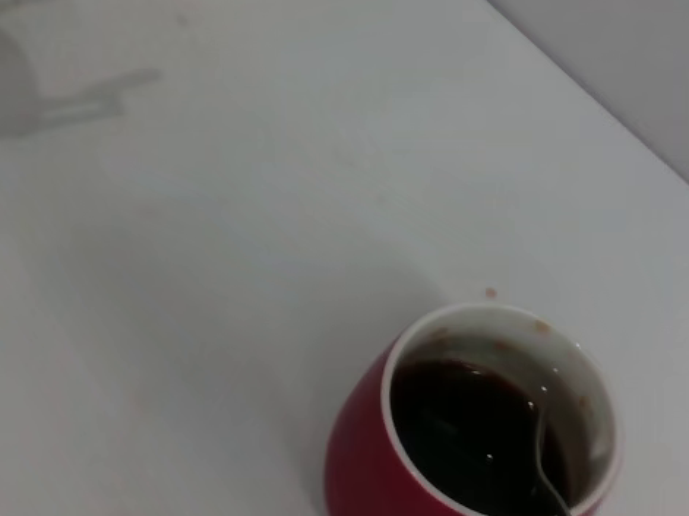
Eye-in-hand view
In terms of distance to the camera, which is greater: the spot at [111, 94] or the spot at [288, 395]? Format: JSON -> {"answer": "spot at [111, 94]"}
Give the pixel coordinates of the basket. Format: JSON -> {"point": null}
